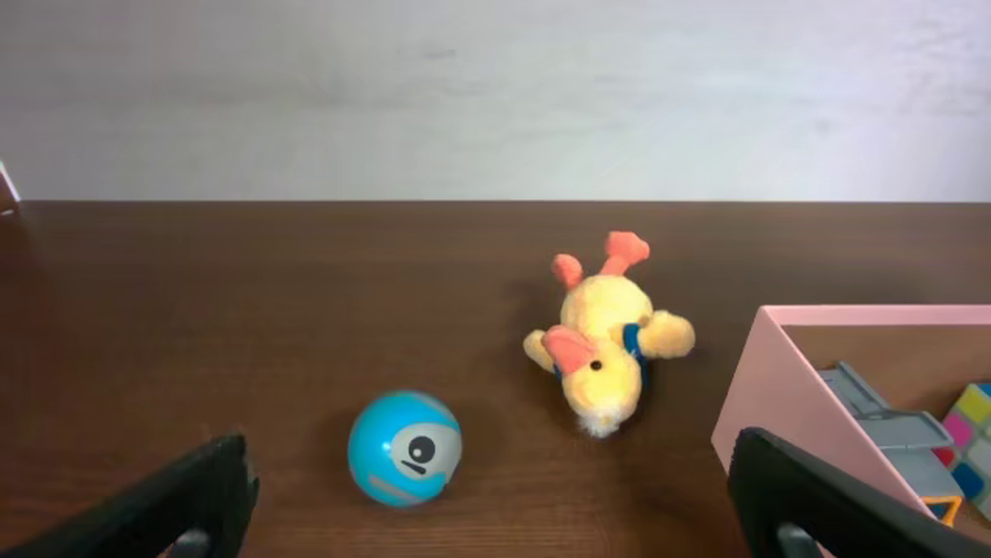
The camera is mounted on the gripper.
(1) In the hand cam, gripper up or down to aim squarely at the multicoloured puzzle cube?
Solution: down
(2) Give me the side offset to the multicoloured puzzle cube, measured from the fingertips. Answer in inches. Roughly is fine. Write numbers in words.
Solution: right: ten inches
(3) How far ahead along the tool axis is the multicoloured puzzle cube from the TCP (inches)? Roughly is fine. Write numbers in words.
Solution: five inches
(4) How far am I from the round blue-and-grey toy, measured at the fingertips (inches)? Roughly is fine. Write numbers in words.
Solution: six inches
